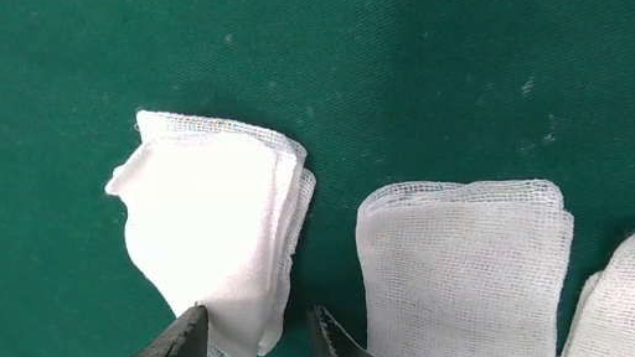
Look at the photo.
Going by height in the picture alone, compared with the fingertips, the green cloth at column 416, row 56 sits higher.
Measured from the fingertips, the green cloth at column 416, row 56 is 85 millimetres away.
